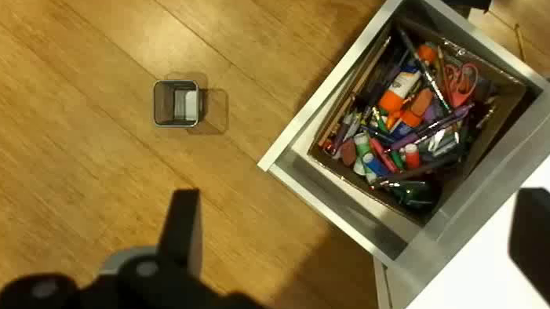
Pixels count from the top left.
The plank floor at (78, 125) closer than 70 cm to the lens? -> No.
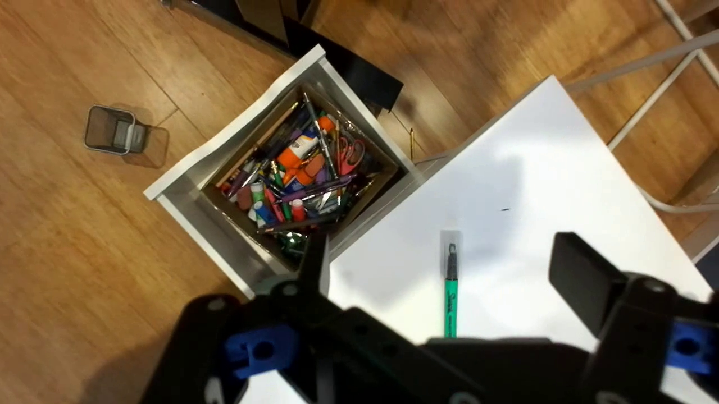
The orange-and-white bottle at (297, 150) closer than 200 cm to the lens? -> Yes.
